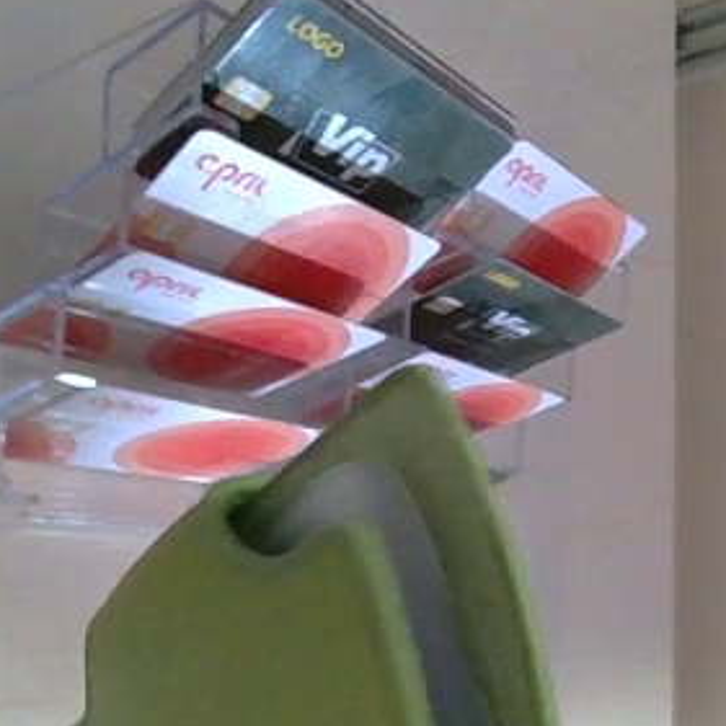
Does the black VIP card at (319, 83) measure less than 2 cm from side to side? Answer yes or no.
No.

How far does the black VIP card at (319, 83) lie from the point of view of this shot?
22.1 cm.

